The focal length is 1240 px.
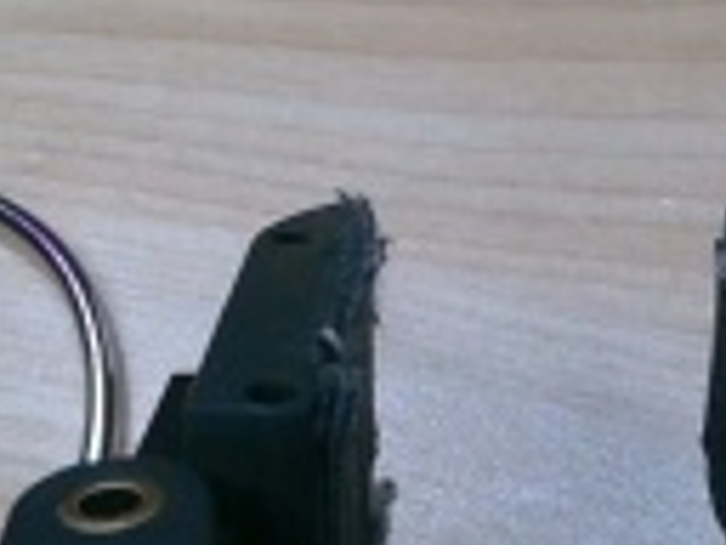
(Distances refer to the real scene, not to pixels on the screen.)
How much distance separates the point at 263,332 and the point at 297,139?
0.284ft

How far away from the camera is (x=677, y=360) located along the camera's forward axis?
14.0 cm

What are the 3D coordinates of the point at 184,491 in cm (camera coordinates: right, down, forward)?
(-1.0, 1.2, 7.1)

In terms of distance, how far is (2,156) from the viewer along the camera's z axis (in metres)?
0.17

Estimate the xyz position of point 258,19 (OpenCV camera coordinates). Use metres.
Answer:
(-0.015, -0.036, 0.179)

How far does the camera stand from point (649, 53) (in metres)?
0.17

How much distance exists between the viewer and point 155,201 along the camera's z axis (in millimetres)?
163

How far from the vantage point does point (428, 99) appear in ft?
0.55

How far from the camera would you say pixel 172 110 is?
6.75 inches

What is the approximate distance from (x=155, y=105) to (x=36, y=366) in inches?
1.66

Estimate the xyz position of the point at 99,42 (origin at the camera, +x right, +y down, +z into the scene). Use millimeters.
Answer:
(-38, -33, 181)

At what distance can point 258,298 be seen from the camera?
0.285 ft

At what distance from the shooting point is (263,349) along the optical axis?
0.08m

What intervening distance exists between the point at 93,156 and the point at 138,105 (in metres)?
0.01

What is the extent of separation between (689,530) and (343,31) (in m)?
0.09

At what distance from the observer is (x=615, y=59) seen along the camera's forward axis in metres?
0.17
